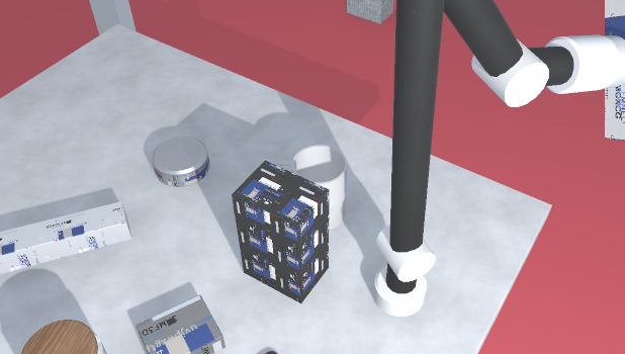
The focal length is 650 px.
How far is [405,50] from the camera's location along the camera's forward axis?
21.68 inches

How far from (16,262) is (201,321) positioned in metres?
0.282

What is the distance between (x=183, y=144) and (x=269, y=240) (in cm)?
30.1

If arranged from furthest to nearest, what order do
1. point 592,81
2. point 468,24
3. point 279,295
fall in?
point 279,295, point 592,81, point 468,24

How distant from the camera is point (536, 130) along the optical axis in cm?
245.8

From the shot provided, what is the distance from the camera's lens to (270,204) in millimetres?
766

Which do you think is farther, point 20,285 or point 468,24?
point 20,285

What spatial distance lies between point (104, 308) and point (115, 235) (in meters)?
0.110

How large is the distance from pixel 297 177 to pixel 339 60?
205.9cm

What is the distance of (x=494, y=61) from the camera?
590mm

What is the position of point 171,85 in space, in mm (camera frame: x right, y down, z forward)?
(-255, -166, 1185)

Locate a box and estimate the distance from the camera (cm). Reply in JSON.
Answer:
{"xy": [282, 230], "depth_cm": 76.6}

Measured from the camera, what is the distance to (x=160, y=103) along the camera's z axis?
1.150 metres

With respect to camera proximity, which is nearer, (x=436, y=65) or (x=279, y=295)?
(x=436, y=65)

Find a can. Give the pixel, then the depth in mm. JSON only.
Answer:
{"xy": [181, 161], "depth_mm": 999}

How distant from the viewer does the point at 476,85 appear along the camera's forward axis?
2657 mm

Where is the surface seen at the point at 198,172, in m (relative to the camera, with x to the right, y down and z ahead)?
(-0.174, -0.007, 1.001)

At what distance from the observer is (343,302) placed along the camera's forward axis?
33.82 inches

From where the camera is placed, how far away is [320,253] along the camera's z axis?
844 millimetres
